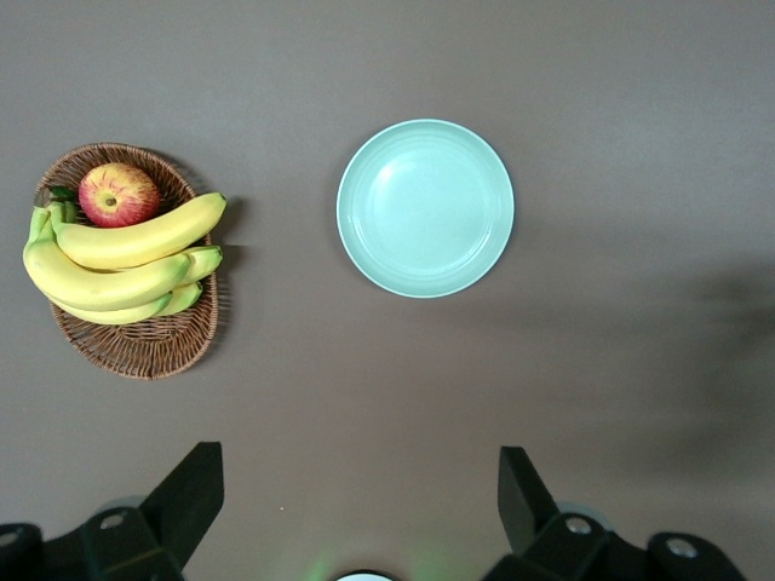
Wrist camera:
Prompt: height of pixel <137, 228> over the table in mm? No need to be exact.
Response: 82 mm

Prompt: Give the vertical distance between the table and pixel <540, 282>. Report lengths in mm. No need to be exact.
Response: 0 mm

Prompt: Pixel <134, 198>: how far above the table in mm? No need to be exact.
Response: 66 mm

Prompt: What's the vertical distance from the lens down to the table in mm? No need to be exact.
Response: 559 mm

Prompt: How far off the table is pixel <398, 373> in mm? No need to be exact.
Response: 0 mm

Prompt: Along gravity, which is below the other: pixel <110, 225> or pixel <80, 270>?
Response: pixel <110, 225>

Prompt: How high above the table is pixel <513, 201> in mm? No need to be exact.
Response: 27 mm

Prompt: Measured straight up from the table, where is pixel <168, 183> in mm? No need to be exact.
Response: 22 mm

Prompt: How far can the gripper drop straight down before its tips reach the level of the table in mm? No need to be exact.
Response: 416 mm

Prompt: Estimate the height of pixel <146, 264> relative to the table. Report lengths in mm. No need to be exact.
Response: 86 mm

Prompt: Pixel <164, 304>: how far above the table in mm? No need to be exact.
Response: 71 mm

